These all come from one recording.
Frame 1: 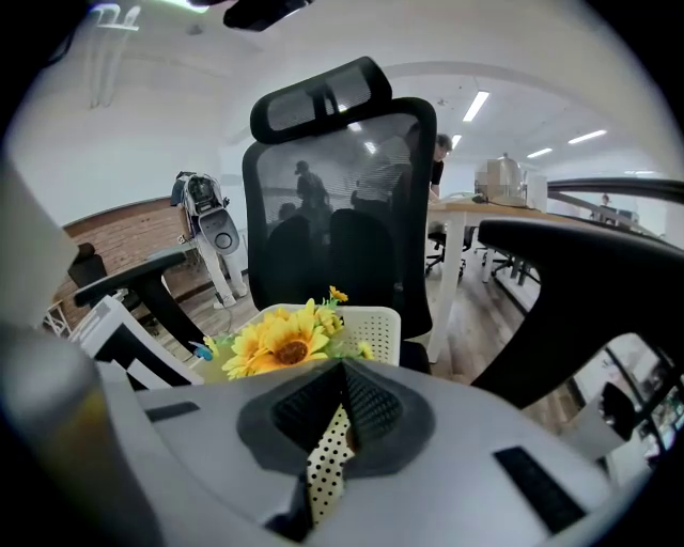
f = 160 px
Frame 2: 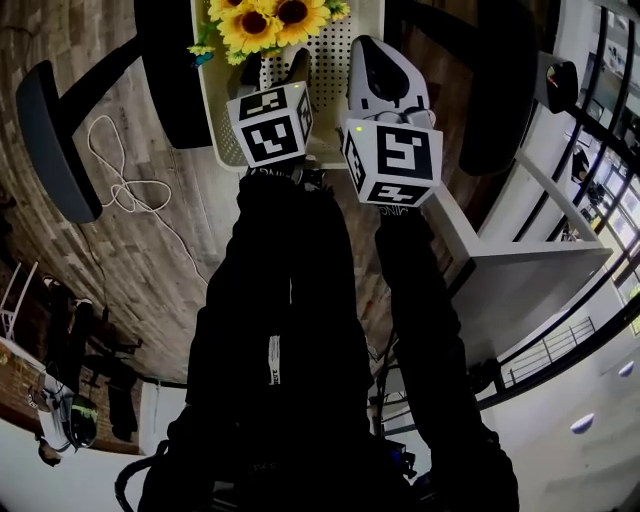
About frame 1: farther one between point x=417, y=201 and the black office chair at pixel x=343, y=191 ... the black office chair at pixel x=343, y=191
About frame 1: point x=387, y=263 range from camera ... 30.3 cm
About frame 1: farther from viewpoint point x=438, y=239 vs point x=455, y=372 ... point x=438, y=239
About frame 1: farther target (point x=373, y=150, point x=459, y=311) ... point x=459, y=311
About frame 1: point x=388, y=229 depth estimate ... 29.1 cm
